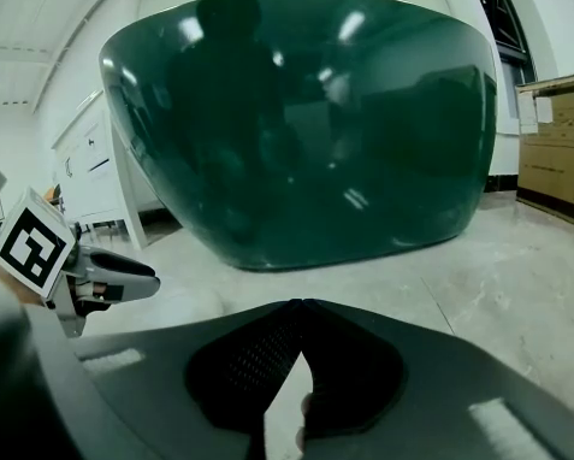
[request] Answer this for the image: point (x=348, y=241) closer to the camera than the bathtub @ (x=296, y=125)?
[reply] No
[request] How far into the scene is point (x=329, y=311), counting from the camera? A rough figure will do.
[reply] Around 10 centimeters
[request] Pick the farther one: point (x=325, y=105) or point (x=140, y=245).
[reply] Point (x=140, y=245)
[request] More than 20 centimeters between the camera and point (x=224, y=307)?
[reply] Yes
